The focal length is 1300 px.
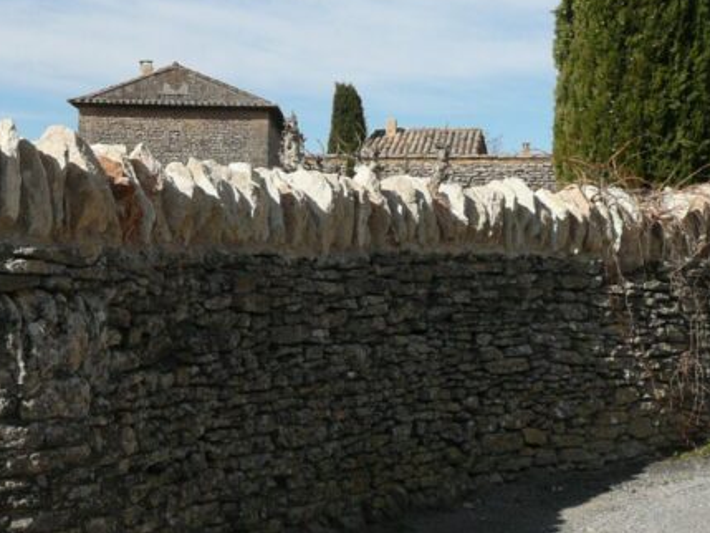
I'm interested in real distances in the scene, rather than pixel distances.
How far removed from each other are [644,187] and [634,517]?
7.26 m

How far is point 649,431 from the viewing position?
10447 millimetres

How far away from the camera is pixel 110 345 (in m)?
5.69

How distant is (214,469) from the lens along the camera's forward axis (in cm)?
668

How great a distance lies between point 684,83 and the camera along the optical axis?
16147mm

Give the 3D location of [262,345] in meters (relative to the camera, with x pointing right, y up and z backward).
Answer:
(-0.50, -0.42, -7.00)

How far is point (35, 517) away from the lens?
17.1 feet

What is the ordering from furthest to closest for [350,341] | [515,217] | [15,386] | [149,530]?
[515,217] → [350,341] → [149,530] → [15,386]

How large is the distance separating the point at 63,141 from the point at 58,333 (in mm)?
810

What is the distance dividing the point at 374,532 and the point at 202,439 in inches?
75.6

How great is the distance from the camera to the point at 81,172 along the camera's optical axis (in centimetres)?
542

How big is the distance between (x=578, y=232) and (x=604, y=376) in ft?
3.75

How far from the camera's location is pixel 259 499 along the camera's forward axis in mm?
7061

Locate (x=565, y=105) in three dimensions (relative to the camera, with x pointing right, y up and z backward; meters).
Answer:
(2.66, 2.06, -16.81)

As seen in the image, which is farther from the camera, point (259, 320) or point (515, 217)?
point (515, 217)

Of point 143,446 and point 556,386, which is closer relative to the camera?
point 143,446

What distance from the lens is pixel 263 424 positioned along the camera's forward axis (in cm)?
707

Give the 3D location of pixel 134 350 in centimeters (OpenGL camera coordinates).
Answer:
(-100, -38, -592)

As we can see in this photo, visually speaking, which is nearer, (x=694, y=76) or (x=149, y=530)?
(x=149, y=530)

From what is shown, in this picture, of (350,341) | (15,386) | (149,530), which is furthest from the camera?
(350,341)

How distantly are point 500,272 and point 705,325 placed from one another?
250cm

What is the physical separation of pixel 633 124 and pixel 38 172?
12.1 meters

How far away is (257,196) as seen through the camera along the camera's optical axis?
6871 mm
